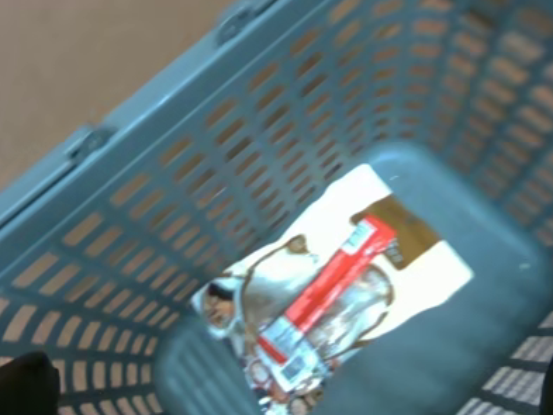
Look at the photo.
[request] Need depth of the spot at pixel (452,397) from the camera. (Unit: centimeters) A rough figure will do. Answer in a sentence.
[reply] From the look of it, the spot at pixel (452,397) is 39 centimetres from the camera.
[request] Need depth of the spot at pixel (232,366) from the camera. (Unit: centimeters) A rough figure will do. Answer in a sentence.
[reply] From the look of it, the spot at pixel (232,366) is 43 centimetres from the camera.
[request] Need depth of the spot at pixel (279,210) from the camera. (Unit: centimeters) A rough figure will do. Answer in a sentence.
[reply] From the look of it, the spot at pixel (279,210) is 44 centimetres from the camera.
